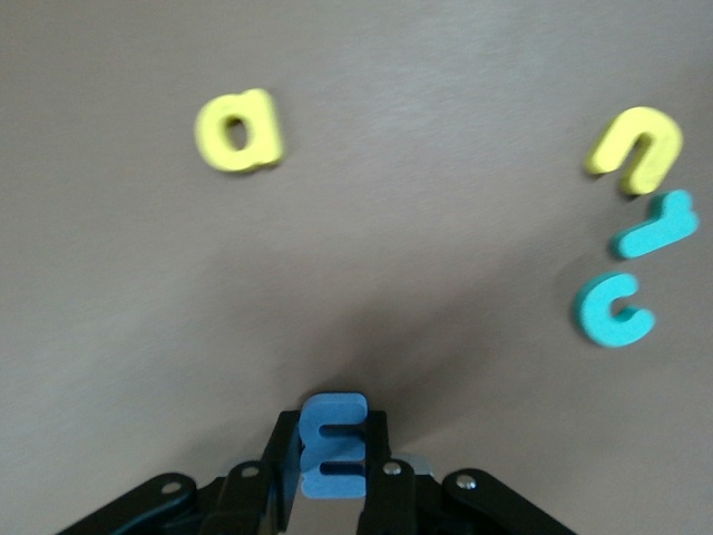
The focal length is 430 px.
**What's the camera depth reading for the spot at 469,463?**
About 0.162 metres

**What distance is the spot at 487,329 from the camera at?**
About 0.155 metres

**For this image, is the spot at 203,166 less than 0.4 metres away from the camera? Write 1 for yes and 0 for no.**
1

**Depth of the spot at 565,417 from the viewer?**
About 0.159 metres

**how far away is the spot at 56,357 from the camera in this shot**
About 0.161 metres

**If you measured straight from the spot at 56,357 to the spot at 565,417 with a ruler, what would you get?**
About 0.192 metres

